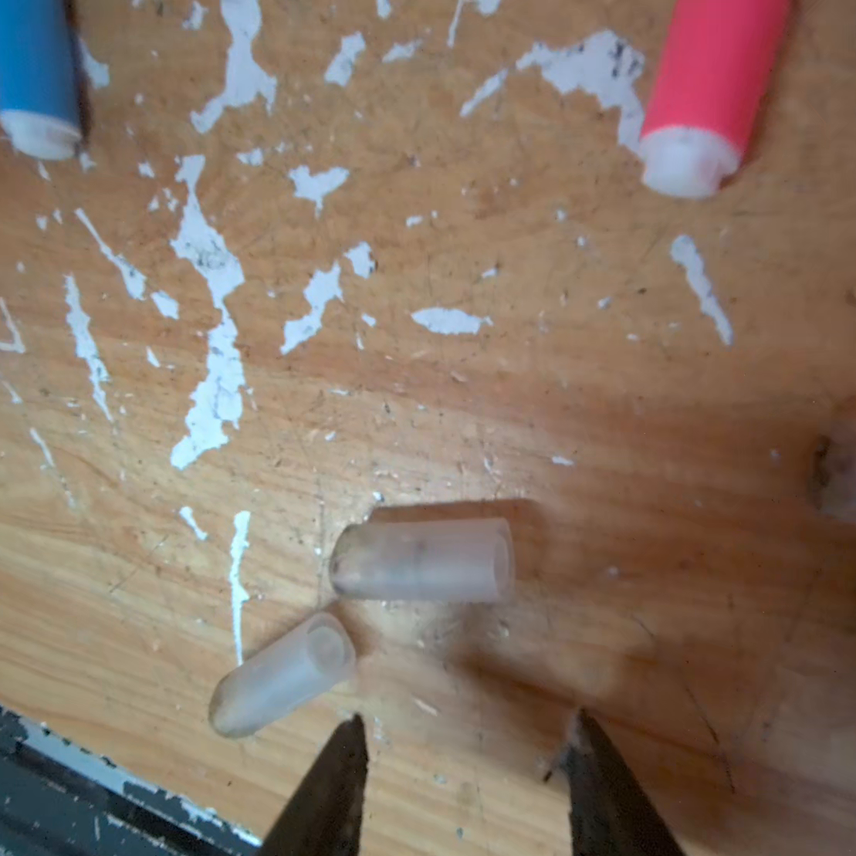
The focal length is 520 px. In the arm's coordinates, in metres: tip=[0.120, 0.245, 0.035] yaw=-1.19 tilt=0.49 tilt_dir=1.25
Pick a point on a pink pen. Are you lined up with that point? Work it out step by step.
Pink pen: at (724, 36)
Going straight down, the gripper lands at: (497, 681)
Error right in the picture ≈ 0.036 m
Error up in the picture ≈ 0.106 m
Picture right, in the arm's axes = (cos(yaw), sin(yaw)) = (cos(-1.19), sin(-1.19)) = (0.372, -0.928)
Picture up, in the arm's axes = (-sin(yaw), cos(yaw)) = (0.928, 0.372)
Move = error right * picture right + error up * picture up = 0.036 * (0.372, -0.928) + 0.106 * (0.928, 0.372) = (0.112, 0.006) m
New position = tip + move = (0.120, 0.245) + (0.112, 0.006) = (0.232, 0.251) m
Distance to move = sqrt(0.112^2 + 0.006^2) = 0.112 m
Lined up (within 0.02 m)? 0.112 >= 0.02, so no
